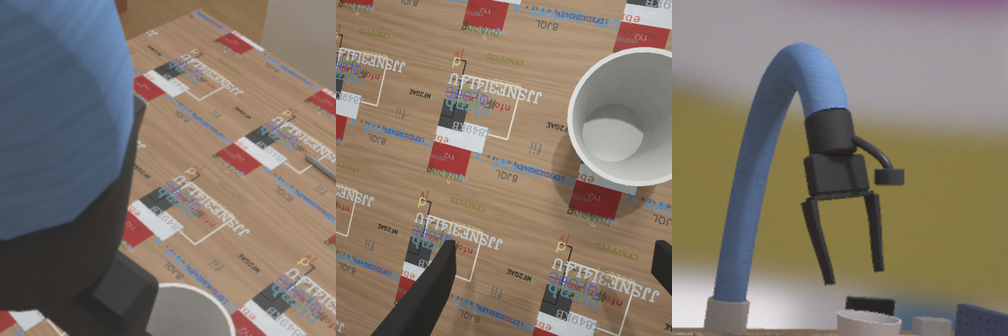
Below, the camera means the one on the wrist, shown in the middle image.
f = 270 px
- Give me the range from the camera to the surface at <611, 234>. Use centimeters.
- Roughly 24.7 centimeters from the viewpoint.
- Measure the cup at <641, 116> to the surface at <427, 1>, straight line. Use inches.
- Approximately 9.5 inches.
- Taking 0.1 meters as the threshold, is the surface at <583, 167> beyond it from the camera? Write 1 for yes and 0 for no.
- 1
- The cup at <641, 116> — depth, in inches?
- Close to 9.2 inches.
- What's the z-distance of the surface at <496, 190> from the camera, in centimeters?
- Around 27.0 centimeters.
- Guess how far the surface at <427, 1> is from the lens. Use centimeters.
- 28.2 centimeters.
